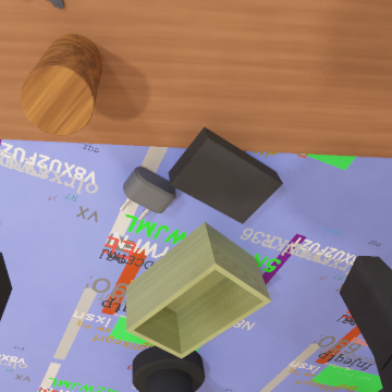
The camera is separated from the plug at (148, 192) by 0.292 m.
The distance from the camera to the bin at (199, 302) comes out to 0.397 m.
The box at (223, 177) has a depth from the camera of 0.296 m.
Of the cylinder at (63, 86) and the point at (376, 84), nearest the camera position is the cylinder at (63, 86).
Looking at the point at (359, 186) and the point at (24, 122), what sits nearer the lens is the point at (24, 122).
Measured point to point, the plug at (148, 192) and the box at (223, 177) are 0.059 m apart.
